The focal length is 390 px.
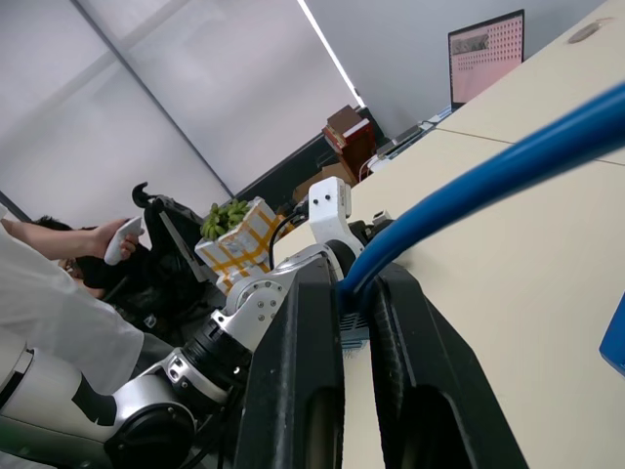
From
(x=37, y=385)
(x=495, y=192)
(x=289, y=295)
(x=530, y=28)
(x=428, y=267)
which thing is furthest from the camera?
(x=530, y=28)

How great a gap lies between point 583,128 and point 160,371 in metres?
0.34

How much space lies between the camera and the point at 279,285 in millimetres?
297

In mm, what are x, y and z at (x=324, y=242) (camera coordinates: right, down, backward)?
(15, 7, -345)

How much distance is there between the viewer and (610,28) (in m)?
0.59

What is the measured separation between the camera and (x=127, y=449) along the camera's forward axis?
27.5 cm

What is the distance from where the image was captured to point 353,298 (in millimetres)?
81

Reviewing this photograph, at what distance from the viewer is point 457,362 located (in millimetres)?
63

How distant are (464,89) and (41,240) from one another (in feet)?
3.58

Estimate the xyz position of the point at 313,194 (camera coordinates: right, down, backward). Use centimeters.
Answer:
(0.6, -3.9, -37.2)

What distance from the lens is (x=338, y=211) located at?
342mm

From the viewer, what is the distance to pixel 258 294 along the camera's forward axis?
296 mm

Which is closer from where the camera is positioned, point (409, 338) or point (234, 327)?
point (409, 338)

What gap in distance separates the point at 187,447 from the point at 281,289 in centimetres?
14.3

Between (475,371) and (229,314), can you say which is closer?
(475,371)

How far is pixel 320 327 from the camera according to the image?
6.7 cm

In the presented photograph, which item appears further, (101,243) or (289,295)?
(101,243)

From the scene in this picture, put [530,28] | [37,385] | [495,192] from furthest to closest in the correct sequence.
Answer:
1. [530,28]
2. [37,385]
3. [495,192]

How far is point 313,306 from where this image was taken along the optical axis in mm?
71

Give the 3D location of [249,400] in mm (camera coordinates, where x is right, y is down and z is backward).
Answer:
(-9, 26, -60)

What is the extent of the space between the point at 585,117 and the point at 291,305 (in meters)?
0.05

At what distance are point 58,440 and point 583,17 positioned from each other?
40.59 inches

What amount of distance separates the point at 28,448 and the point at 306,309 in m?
0.29
